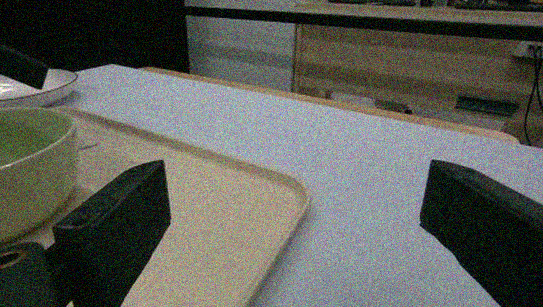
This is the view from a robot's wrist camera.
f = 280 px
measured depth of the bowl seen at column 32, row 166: 167 millimeters
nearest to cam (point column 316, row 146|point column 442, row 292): point column 442, row 292
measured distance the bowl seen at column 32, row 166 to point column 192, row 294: 124 millimeters
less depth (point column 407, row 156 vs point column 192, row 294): point column 192, row 294
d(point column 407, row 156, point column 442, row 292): 172 millimeters
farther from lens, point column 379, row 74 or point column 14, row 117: point column 379, row 74
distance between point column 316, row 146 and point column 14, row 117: 286 millimeters
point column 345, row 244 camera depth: 198 millimeters
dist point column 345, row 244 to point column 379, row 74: 1277 millimeters
